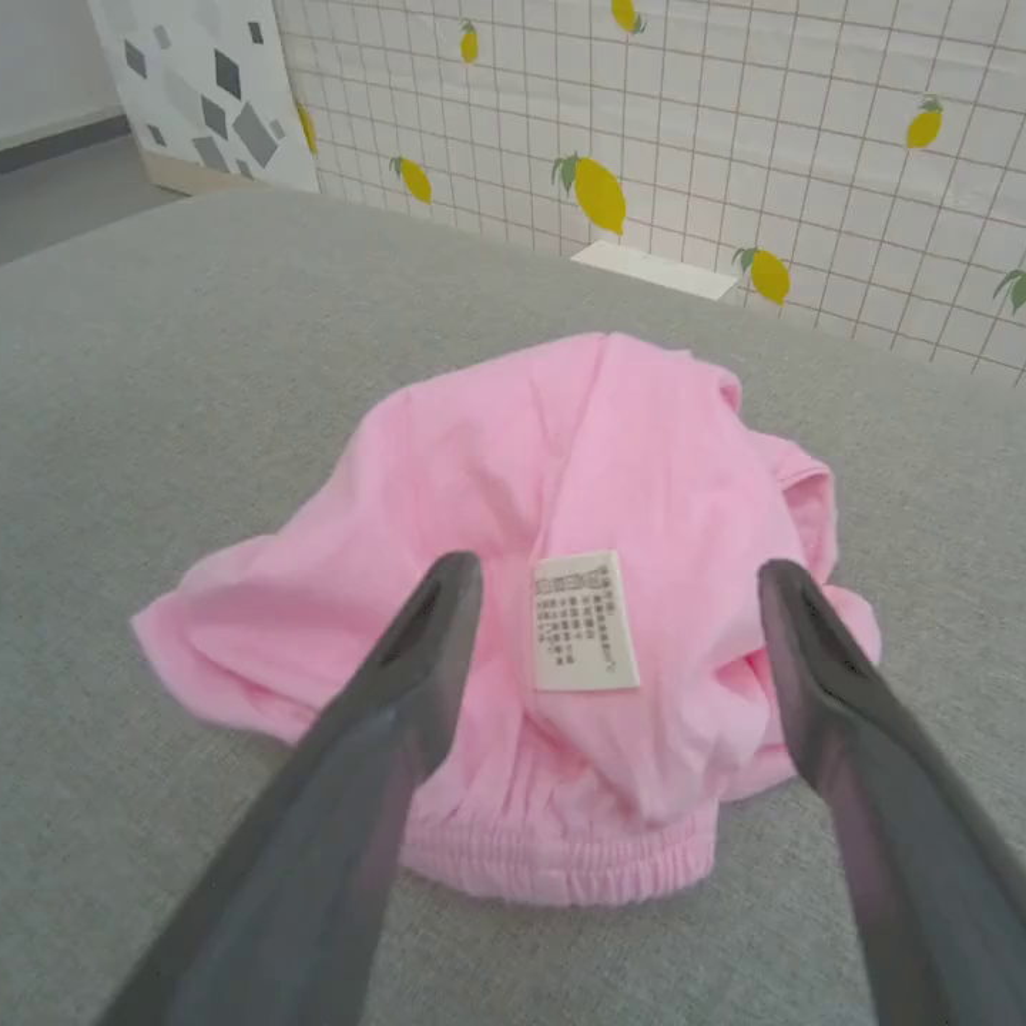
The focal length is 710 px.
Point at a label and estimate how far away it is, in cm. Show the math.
Location: (583, 622)
Edges: (581, 554), (586, 692)
Apparent size = sqrt((586 - 581)^2 + (692 - 554)^2) = 138 px
Physical size: about 2.8 cm
Distance from the camera = focal length * physical size / apparent size = 710 * 2.8 / 138 = 14.4 cm
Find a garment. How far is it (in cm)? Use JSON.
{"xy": [552, 570], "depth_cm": 14.8}
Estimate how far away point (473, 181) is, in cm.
104.9
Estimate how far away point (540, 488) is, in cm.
16.1
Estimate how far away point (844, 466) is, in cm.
29.5
